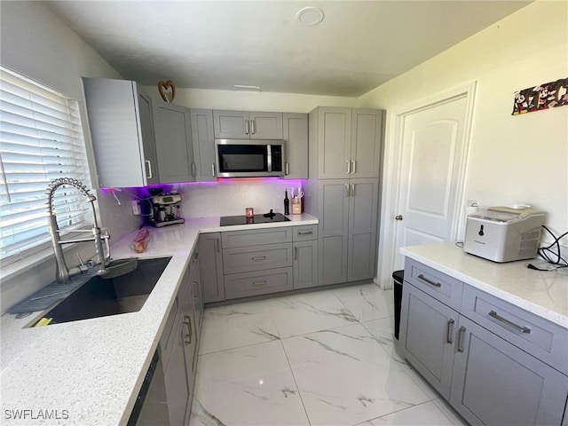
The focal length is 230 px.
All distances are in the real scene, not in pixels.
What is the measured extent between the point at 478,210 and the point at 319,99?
7.13ft

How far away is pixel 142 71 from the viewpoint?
7.12 ft

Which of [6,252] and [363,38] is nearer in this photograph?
[6,252]

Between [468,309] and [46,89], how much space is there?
2.61m

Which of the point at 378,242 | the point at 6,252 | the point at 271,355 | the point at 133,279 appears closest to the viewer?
the point at 6,252

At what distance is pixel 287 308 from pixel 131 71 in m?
2.77

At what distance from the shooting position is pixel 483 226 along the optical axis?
4.52ft

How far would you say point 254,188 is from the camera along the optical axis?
2.99m

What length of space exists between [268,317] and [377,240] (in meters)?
1.58

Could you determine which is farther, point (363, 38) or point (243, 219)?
point (243, 219)

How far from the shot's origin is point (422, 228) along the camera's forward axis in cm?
230

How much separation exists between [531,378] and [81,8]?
2.89 m

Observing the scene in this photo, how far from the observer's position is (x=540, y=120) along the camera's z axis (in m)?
1.35

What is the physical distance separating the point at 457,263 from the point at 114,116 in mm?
2496

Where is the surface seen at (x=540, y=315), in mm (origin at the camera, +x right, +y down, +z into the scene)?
(1030, 412, 941)

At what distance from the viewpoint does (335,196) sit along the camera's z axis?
266 centimetres

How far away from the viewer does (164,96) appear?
2.30 meters

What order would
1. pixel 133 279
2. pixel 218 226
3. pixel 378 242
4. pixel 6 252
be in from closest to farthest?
pixel 6 252
pixel 133 279
pixel 218 226
pixel 378 242

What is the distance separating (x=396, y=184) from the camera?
2574 millimetres

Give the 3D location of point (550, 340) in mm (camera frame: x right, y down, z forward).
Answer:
(1055, 504, 926)

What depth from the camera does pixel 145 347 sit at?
77 cm

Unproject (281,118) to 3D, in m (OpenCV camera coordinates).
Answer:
(-0.03, -1.07, 2.64)
